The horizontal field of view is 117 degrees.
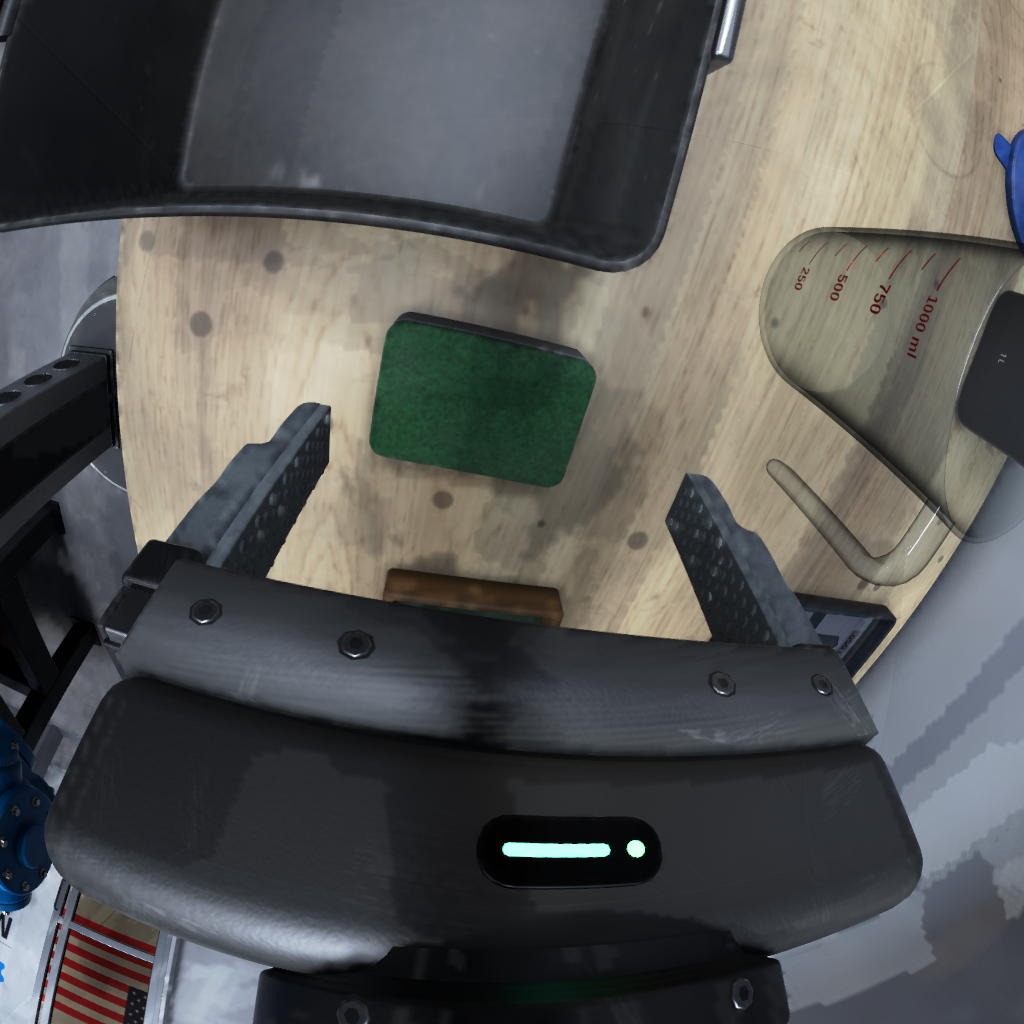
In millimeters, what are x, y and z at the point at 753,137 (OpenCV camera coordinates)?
(121, -188, 181)

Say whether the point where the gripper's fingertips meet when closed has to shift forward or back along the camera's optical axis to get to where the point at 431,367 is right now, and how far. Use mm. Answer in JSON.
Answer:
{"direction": "forward", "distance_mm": 56}

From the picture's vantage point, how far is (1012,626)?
27.8 cm

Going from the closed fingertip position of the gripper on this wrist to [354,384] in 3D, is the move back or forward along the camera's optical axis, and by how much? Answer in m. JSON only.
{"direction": "forward", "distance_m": 0.088}

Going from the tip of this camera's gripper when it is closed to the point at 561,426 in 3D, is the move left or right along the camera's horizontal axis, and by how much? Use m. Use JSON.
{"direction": "right", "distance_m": 0.024}

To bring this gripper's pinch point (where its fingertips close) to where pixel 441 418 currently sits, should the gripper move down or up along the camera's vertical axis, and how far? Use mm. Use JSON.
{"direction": "up", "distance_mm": 28}

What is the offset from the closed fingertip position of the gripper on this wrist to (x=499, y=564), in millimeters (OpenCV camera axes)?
(-7, 47, 155)

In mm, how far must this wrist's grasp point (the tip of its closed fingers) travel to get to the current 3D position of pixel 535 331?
111

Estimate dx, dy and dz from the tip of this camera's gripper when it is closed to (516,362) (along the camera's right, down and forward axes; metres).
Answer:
(0.003, -0.050, 0.058)

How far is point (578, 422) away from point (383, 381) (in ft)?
0.295

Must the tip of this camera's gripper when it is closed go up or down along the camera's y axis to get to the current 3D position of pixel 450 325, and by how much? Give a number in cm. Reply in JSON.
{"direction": "up", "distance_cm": 6.8}

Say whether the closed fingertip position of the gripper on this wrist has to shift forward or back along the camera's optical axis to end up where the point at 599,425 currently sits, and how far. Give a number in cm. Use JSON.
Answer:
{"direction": "forward", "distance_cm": 11.1}

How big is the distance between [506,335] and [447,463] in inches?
2.58

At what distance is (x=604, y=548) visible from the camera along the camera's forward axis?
306mm

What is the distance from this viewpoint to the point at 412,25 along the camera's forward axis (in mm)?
145

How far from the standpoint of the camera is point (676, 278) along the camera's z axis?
8.75 inches

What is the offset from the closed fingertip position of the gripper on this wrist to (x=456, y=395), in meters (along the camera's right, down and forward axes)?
(-0.024, -0.037, 0.063)

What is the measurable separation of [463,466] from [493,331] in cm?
6.5

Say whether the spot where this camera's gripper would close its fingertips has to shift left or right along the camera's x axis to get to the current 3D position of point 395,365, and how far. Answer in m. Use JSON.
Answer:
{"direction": "left", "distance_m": 0.049}

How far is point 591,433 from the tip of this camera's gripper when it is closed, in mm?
124
